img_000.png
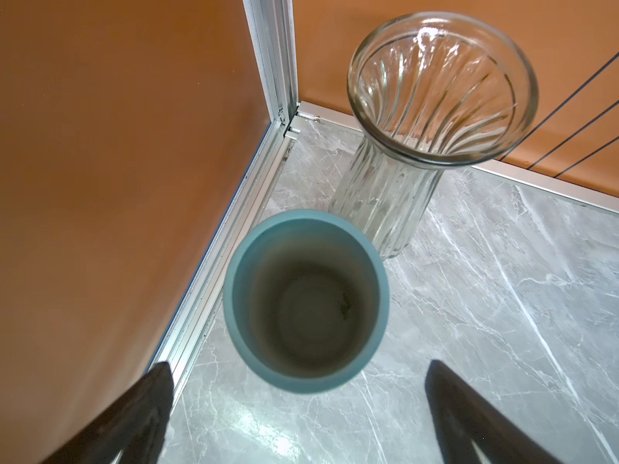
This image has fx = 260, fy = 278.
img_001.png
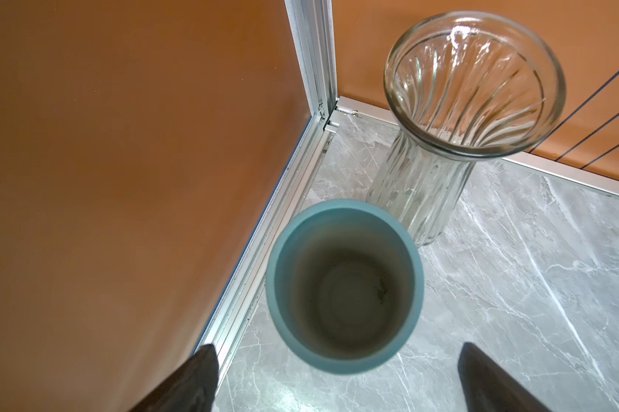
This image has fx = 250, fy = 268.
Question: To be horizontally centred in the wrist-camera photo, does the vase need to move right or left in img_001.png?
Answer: Left.

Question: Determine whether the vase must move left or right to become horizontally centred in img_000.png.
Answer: Left.

